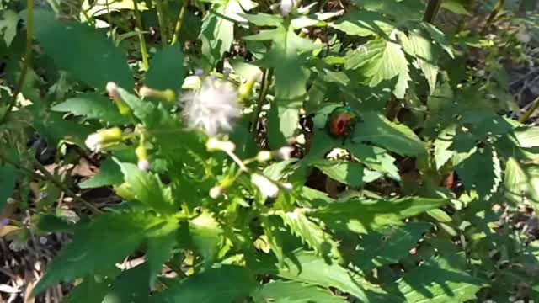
Measured from the camera, the green leaf at (101, 246) is 473 millimeters away.
Measured in 3D, the distance from the green plant stem at (262, 97) to the green leaf at (101, 246) is 158 millimeters.
The dandelion seed puff is roughly 22 millimeters across.
